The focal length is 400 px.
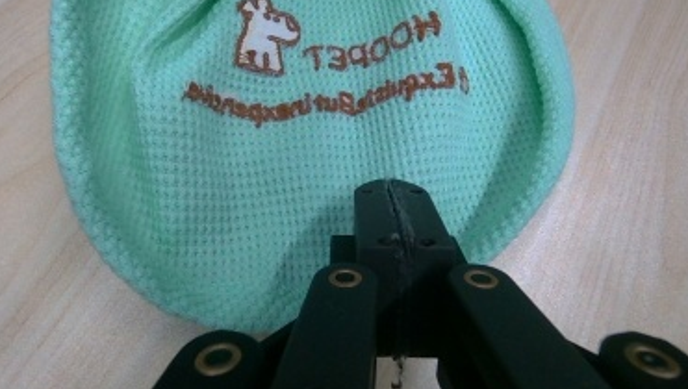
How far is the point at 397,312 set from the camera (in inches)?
3.00

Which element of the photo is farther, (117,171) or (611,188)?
(611,188)

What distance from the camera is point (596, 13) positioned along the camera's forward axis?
144 millimetres

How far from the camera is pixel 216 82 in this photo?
0.099 meters

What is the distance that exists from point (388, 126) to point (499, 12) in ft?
0.213

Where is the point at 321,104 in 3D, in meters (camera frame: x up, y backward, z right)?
(0.024, -0.108, -0.006)

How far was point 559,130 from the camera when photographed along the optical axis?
0.120 meters

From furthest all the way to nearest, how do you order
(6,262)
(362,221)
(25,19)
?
1. (25,19)
2. (6,262)
3. (362,221)

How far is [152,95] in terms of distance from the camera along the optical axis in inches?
3.69

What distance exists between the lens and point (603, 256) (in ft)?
0.382

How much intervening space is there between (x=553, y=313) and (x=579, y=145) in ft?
0.179

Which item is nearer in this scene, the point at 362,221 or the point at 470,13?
the point at 362,221

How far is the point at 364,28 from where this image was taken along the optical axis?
0.117 meters

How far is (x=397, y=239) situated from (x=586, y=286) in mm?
71

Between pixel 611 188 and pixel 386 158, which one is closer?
pixel 386 158

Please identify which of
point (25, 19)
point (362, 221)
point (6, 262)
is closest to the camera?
point (362, 221)

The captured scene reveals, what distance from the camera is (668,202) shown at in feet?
0.402

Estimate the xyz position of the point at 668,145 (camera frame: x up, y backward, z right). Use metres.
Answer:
(0.016, -0.129, 0.107)

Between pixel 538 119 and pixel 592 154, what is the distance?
0.022 meters

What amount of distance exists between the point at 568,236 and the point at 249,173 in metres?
0.093

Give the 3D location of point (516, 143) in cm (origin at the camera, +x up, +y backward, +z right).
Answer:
(1.6, -12.2, 5.3)

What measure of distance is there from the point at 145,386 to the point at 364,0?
12.2cm

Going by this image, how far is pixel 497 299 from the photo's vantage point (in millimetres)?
65
